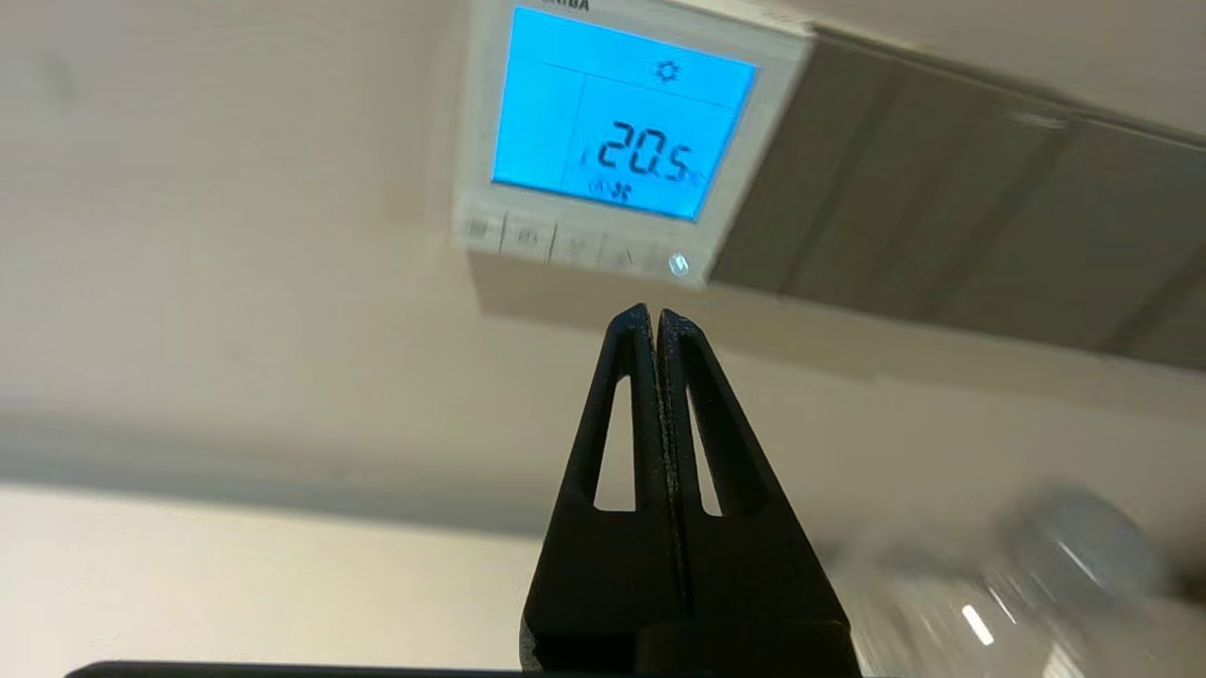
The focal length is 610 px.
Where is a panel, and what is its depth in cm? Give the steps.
Pixel: (611, 132)
Edges: (461, 107), (760, 157)
Apparent size = sqrt((760 - 461)^2 + (157 - 107)^2) = 303 px
Real size ≈ 8.4 cm
Distance = focal length * real size / apparent size = 610 * 8.4 / 303 = 16.9 cm
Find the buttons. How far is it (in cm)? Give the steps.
Pixel: (565, 240)
Edges: (553, 244), (600, 253)
Apparent size = sqrt((600 - 553)^2 + (253 - 244)^2) = 48 px
Real size ≈ 1.5 cm
Distance = focal length * real size / apparent size = 610 * 1.5 / 48 = 19.1 cm
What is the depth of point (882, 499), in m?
0.33
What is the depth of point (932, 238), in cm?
19.8
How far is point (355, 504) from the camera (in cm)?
33.2
